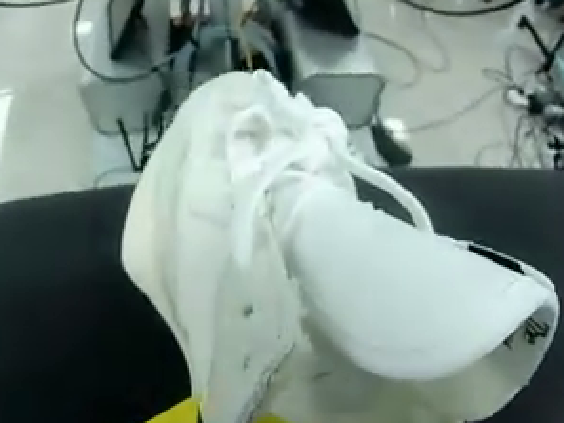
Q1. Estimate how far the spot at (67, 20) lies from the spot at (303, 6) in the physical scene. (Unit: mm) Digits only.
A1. 1143

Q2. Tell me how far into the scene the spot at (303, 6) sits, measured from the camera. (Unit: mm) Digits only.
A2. 1042

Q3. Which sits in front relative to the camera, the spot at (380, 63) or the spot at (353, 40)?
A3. spot at (353, 40)

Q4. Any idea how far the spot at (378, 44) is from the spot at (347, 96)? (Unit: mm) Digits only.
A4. 679

